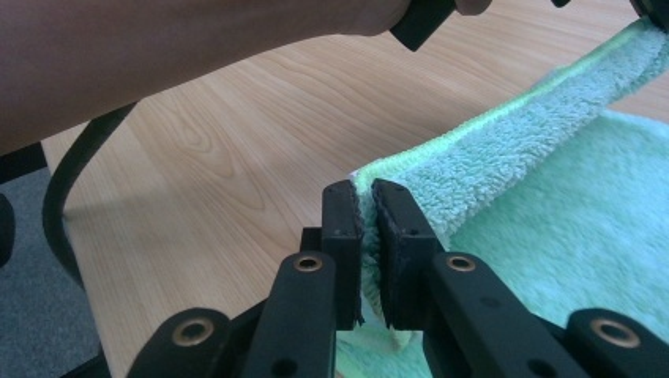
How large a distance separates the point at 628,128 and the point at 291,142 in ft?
0.732

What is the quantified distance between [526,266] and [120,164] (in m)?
0.272

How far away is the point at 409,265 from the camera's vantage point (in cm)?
7.7

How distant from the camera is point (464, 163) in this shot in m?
0.126

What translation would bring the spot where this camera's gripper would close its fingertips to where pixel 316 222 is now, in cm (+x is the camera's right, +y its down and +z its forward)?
(-1.9, 1.1, 8.5)

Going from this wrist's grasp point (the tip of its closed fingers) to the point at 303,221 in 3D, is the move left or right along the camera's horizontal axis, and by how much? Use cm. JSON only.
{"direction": "left", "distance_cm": 2.6}

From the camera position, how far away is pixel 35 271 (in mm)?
979

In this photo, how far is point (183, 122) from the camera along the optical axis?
283 millimetres

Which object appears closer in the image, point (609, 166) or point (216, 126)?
point (609, 166)

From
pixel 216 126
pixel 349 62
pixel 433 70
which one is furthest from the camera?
pixel 349 62

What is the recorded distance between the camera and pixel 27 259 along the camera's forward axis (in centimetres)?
101.1

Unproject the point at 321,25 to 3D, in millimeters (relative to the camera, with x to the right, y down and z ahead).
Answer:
(-5, -71, 147)

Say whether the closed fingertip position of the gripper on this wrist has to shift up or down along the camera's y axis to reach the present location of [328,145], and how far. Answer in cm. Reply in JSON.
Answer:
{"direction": "up", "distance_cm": 4.0}

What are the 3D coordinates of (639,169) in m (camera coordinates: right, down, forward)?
(0.179, -0.012, 0.198)

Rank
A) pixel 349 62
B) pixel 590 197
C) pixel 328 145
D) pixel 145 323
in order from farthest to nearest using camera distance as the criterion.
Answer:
pixel 349 62
pixel 328 145
pixel 590 197
pixel 145 323

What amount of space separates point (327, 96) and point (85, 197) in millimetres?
192

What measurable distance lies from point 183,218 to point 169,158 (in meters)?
0.065

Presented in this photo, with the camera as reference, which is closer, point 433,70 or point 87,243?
point 87,243

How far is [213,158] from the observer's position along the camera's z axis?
0.247 meters

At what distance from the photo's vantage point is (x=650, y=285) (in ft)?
0.502

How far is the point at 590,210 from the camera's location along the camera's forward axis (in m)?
0.183

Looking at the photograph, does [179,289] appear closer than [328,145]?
Yes

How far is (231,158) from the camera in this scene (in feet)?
0.803

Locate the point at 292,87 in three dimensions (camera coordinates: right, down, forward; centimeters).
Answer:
(-3.6, -9.1, 30.3)

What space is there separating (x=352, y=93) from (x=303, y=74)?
0.191 feet

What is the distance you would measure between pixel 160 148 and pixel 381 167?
8.14 inches

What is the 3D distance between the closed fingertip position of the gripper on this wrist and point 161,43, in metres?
0.097
